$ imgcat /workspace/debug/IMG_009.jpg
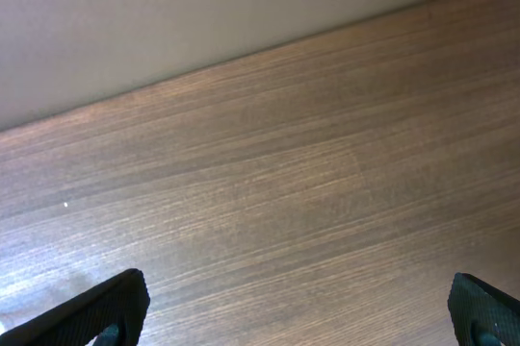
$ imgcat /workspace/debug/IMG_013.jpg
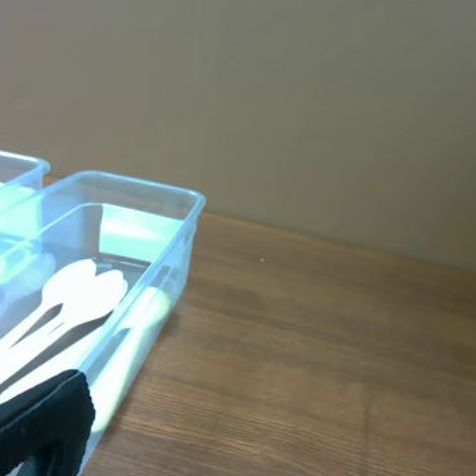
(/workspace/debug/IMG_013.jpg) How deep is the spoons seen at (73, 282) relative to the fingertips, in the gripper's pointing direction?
267 millimetres.
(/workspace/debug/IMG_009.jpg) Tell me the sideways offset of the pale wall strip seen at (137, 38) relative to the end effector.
Left by 159 millimetres.
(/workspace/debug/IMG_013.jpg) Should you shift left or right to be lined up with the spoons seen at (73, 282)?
Left.
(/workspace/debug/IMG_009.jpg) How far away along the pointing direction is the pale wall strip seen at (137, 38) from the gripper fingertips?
258 millimetres.
